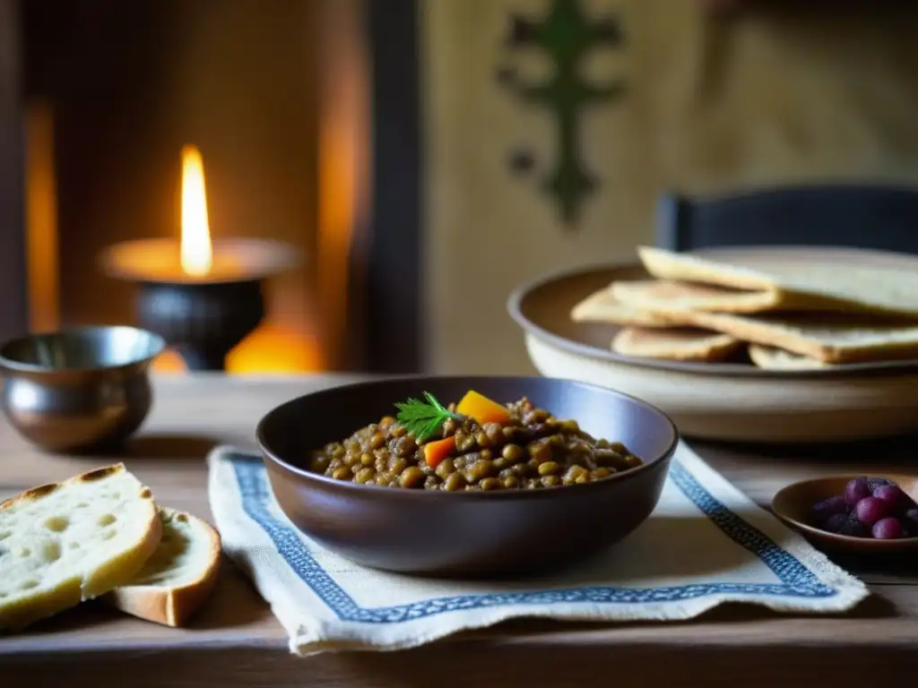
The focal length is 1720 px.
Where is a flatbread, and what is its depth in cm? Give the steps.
Location: (693, 296)
Opposite edges: (610, 289), (781, 304)
Apparent span = √((781 − 610)² + (304 − 289)²) = 172 px
Real span ≈ 9.6 cm
Depth = focal length × real span ÷ apparent span = 1720 × 9.6 ÷ 172 = 96.0 cm
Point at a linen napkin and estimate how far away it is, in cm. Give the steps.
Location: (611, 586)
Opposite edges: (244, 568), (859, 581)
Apparent span = √((859 − 244)² + (581 − 568)²) = 615 px
Real span ≈ 26.3 cm
Depth = focal length × real span ÷ apparent span = 1720 × 26.3 ÷ 615 = 73.6 cm
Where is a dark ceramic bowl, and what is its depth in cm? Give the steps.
Location: (463, 512)
Opposite edges: (272, 480), (664, 480)
Apparent span = 664 − 272 = 392 px
Real span ≈ 16.6 cm
Depth = focal length × real span ÷ apparent span = 1720 × 16.6 ÷ 392 = 72.8 cm
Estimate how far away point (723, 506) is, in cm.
81.3
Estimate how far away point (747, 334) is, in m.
0.913
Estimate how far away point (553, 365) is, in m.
0.928
